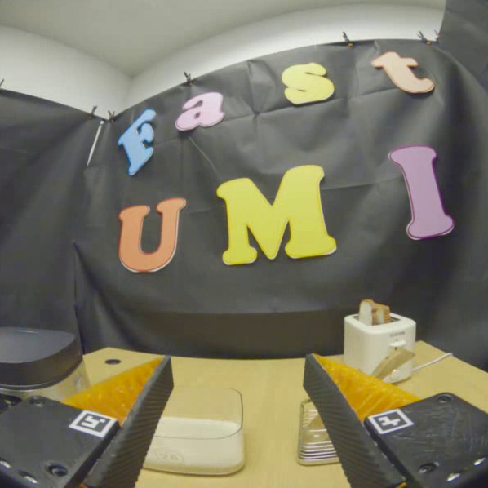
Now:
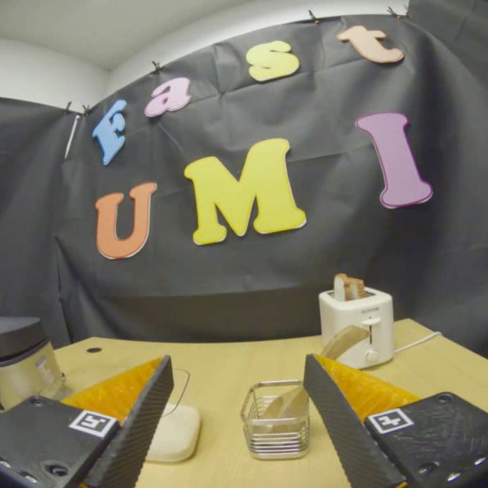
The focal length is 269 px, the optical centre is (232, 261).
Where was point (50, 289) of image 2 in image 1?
[65, 296]
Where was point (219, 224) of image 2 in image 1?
[250, 245]
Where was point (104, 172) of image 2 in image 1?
[129, 182]
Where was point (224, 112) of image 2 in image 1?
[259, 133]
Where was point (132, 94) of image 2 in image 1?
[162, 104]
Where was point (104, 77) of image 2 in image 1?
[128, 83]
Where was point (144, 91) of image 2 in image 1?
[174, 103]
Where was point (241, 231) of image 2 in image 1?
[272, 254]
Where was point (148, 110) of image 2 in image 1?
[179, 123]
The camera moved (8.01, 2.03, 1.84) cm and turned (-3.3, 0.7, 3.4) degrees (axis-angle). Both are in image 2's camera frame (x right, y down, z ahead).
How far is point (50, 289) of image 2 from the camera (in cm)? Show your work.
Match in image 1: (65, 296)
Lens distortion: too large to triangulate
Depth ≈ 103.8 cm
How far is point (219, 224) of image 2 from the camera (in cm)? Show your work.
Match in image 1: (250, 245)
Lens distortion: too large to triangulate
Depth ≈ 81.5 cm
